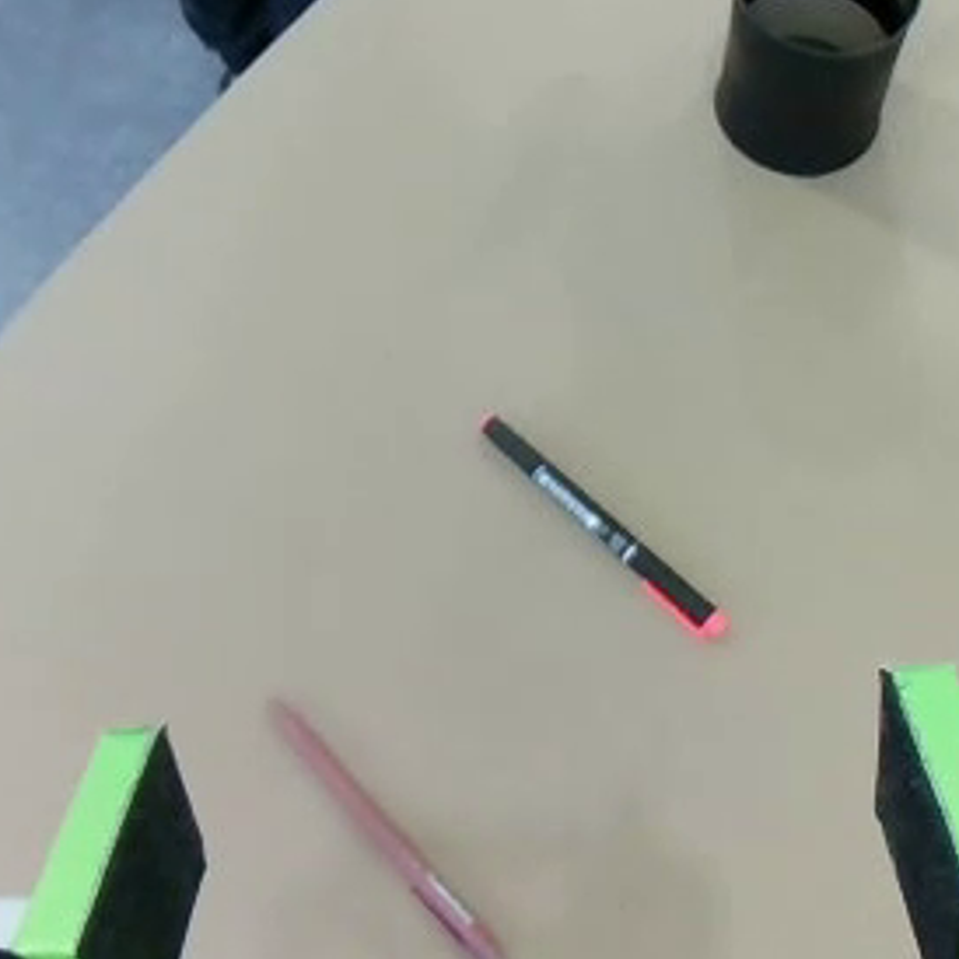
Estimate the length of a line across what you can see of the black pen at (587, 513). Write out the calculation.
True span: about 13.6 cm
Endpoints: (486, 420), (720, 635)
Apparent span = sqrt((720 - 486)^2 + (635 - 420)^2) = 318 px
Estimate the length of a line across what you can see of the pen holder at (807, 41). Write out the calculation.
True span: about 7.4 cm
Endpoints: (729, 29), (898, 55)
Apparent span = sqrt((898 - 729)^2 + (55 - 29)^2) = 171 px
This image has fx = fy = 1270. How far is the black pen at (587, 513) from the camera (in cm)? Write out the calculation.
Depth = focal length * true span / apparent span = 1270 * 13.6 / 318 = 54.3 cm
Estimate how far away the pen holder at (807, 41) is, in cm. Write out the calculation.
Depth = focal length * true span / apparent span = 1270 * 7.4 / 171 = 55.0 cm
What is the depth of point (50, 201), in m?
1.723
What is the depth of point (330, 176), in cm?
61.1
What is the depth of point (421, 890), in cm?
48.0
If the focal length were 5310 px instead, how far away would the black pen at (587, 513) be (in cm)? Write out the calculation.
Depth = focal length * true span / apparent span = 5310 * 13.6 / 318 = 227.1 cm
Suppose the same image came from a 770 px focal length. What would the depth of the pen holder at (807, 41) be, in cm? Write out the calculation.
Depth = focal length * true span / apparent span = 770 * 7.4 / 171 = 33.3 cm
